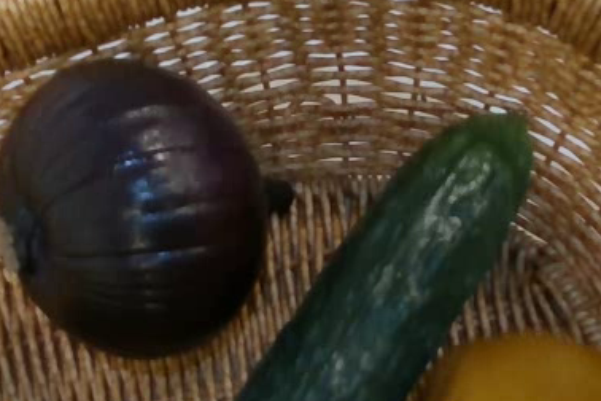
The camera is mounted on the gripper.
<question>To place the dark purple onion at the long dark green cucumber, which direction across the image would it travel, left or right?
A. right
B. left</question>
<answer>A.</answer>
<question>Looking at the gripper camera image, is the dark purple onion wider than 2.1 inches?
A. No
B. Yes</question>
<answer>B.</answer>
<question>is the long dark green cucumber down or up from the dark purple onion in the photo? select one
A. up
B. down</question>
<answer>B.</answer>
